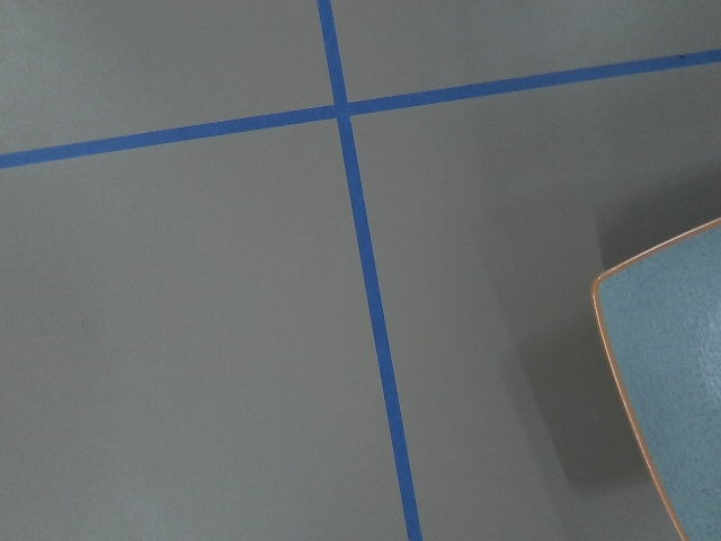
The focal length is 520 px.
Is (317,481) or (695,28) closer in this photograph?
(317,481)

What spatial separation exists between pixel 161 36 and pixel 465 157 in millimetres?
240

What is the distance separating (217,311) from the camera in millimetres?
376

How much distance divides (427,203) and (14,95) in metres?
0.31

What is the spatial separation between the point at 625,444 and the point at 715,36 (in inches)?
12.71

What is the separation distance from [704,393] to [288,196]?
309 mm

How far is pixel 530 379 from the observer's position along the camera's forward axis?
38.6 centimetres

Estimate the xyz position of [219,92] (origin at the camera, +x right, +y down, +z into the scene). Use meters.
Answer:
(-0.103, -0.131, 0.382)

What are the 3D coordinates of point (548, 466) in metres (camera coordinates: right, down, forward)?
(0.138, 0.142, 0.384)

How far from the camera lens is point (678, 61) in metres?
0.40

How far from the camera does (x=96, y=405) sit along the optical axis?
369 millimetres

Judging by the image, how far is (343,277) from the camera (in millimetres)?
382

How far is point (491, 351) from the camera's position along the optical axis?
38.5 centimetres

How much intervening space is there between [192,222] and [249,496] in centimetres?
20.0

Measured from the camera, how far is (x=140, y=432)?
1.212ft

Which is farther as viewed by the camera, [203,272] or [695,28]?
[695,28]

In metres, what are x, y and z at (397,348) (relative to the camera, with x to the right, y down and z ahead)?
(0.027, 0.056, 0.382)

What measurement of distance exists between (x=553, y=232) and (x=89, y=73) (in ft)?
1.18

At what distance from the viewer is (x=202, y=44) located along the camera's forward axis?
15.06 inches

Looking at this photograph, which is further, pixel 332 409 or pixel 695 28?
pixel 695 28

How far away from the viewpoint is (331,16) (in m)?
0.39
